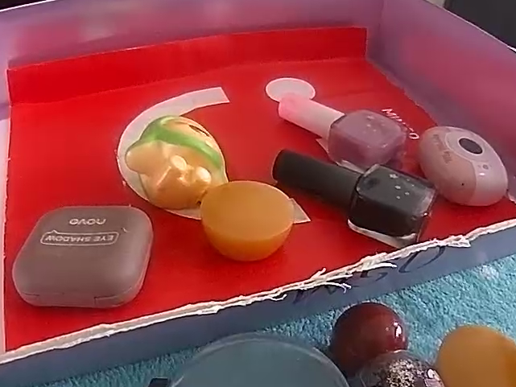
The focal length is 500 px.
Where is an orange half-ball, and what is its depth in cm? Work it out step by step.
Location: (247, 220)
Edges: (202, 198), (286, 240)
Size in pixels = √((286 − 202)² + (240 − 198)²) = 94 px
Real size ≈ 3.7 cm
Depth = focal length × real size / size in pixels = 500 × 3.7 / 94 = 19.7 cm
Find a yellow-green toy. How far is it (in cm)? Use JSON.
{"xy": [178, 155], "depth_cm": 19.5}
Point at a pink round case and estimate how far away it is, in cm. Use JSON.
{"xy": [464, 166], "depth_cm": 21.9}
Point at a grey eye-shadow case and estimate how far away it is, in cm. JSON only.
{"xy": [85, 258], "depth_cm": 16.3}
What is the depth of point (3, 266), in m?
0.188
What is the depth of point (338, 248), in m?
0.207
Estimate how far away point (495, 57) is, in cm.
24.7
